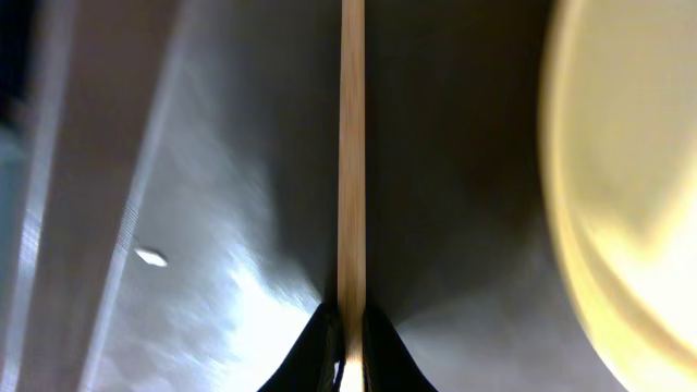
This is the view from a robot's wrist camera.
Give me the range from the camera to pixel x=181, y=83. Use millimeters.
76 mm
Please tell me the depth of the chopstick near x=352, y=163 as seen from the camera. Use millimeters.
80 mm
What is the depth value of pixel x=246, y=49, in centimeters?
7.3 cm
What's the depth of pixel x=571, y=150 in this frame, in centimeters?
7.6 cm
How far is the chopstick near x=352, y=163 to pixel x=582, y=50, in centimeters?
5.2 cm
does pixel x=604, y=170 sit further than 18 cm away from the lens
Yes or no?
no
